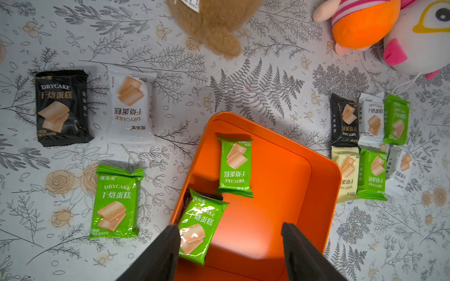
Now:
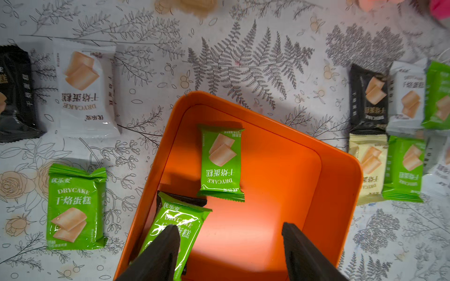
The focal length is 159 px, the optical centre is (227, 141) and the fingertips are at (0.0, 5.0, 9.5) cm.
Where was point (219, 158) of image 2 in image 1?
[234, 162]
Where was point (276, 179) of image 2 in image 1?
[277, 180]
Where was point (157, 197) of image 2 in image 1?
[186, 194]
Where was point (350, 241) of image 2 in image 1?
[334, 233]
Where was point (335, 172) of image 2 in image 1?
[321, 175]
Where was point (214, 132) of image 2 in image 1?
[231, 142]
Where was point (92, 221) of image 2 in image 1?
[131, 213]
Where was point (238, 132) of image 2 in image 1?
[249, 142]
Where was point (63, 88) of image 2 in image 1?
[115, 104]
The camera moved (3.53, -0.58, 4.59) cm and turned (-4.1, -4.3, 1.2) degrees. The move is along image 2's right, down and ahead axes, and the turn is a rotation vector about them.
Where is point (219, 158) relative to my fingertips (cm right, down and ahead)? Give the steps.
In image 1: (234, 162)
Lens distortion: small
Without the rotation = (234, 162) rotated by (4.1, 4.3, -1.2) degrees = (246, 150)
Shift in x = 246 − 219 = 27 px
Pixels from centre = 246 − 227 = 19 px
Depth = (focal length × move right − pixels from centre × move ahead) ÷ shift = (159 × 3.53 − 19 × 4.59) ÷ 27 = (561.27 − 87.21) ÷ 27 = 474.06 ÷ 27 = 17.6 cm
Right of the camera = (x − centre x) × depth ÷ focal length = (219 − 227) × 17.6 ÷ 159 = -0.9 cm
Down from the camera = (y − centre y) × depth ÷ focal length = (158 − 141) × 17.6 ÷ 159 = 1.9 cm
From the fingertips = (right, down, depth) − fingertips = (-0.9, 1.9, 17.6) − (0.0, 5.0, 9.5) = (-0.9, -3.1, 8.1) cm
Is that point where the fingertips would close? no
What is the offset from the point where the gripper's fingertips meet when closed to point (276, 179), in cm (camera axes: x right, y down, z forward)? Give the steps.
In image 1: (277, 180)
Lens distortion: small, but non-square pixels can throw off triangulation
Depth ≈ 19.6 cm
Right of the camera ≈ 6.0 cm
Down from the camera ≈ 4.4 cm
From the fingertips = (right, down, depth) − fingertips = (6.0, 4.4, 19.6) − (0.0, 5.0, 9.5) = (6.0, -0.6, 10.1) cm
Is that point where the fingertips would close? no
